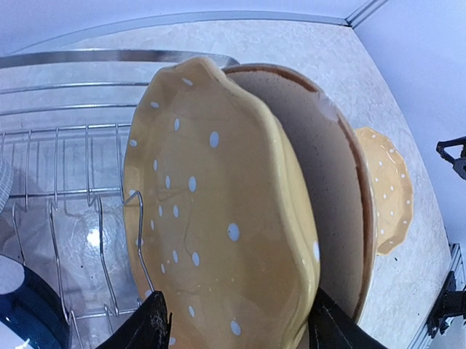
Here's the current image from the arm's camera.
To place the dish rack @ (67, 194) at the plate @ (390, 179), the robot would have to move it horizontally to the right in the image.
the dish rack @ (67, 194) is the destination; in depth from the camera, the plate @ (390, 179) goes closer
